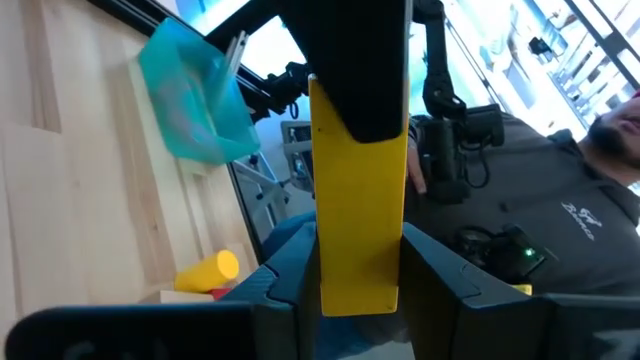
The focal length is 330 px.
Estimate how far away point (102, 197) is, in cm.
30.1
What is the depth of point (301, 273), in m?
0.07
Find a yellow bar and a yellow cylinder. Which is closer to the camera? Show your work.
Yellow bar: pixel (358, 169), depth: about 8.6 cm
Yellow cylinder: pixel (216, 270), depth: about 30.8 cm
Depths: 8.6 < 30.8
Answer: yellow bar
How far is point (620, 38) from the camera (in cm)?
282.0
